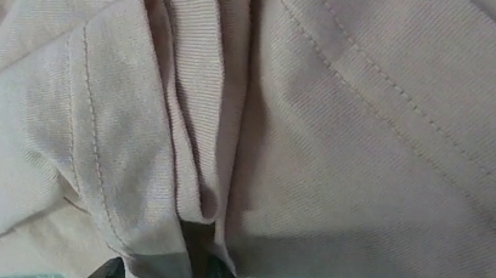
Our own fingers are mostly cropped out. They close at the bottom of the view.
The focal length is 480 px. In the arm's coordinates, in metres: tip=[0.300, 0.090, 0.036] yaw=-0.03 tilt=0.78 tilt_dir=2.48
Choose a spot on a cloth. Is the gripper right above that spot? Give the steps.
Cloth: pixel (286, 98)
Where the gripper would land: (164, 270)
Error right in the picture ≈ 0.033 m
Error up in the picture ≈ 0.057 m
Picture right, in the arm's axes = (cos(yaw), sin(yaw)) = (cos(-0.03), sin(-0.03)) = (1.000, -0.030)
Picture up, in the arm's axes = (-sin(yaw), cos(yaw)) = (0.030, 1.000)
Move = error right × picture right + error up × picture up = 0.033 × (1.000, -0.030) + 0.057 × (0.030, 1.000) = (0.035, 0.056) m
Target = tip + move = (0.300, 0.090) + (0.035, 0.056) = (0.335, 0.146) m
Length of the move = √(0.035² + 0.056²) = 0.066 m
Lined up (within 0.02 m)? 0.066 ≥ 0.02, so no
